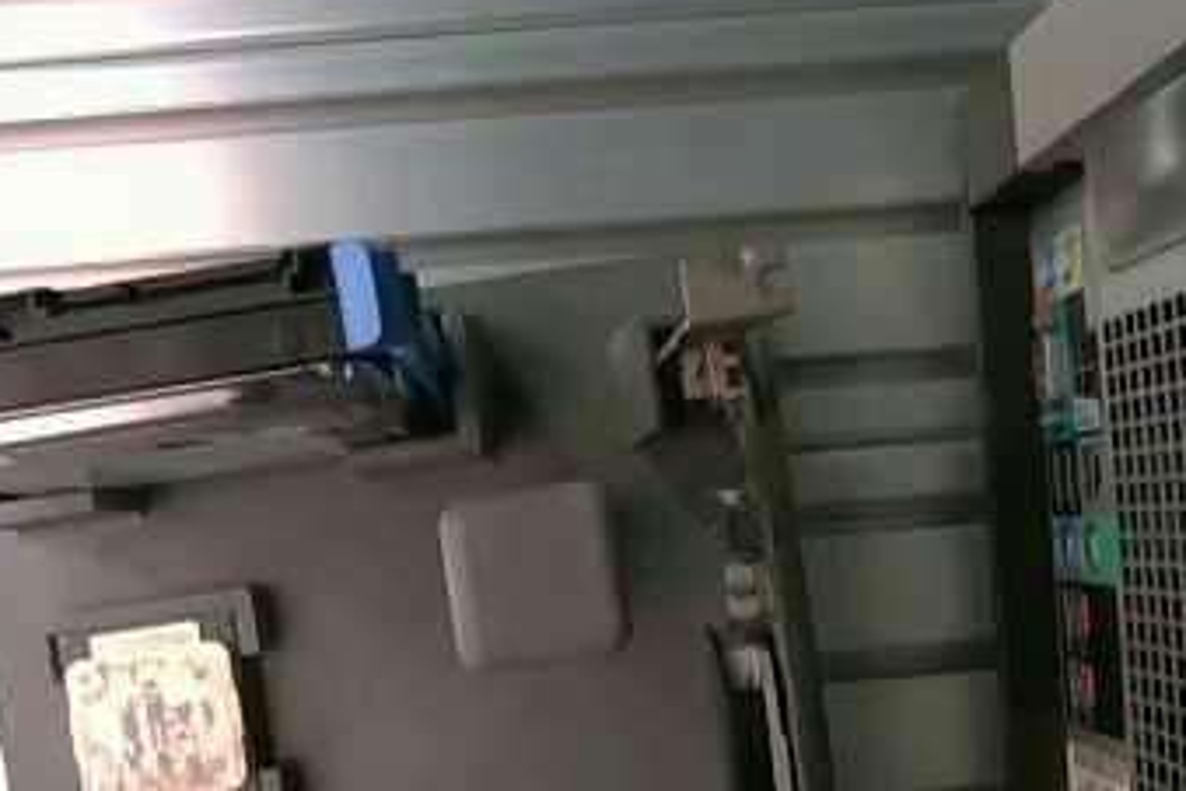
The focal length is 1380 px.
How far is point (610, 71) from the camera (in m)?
0.37
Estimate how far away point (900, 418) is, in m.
0.37
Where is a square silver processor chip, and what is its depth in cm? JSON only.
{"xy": [152, 701], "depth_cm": 35.0}
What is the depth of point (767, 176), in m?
0.37
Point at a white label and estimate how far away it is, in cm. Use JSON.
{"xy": [1093, 771], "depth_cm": 34.0}
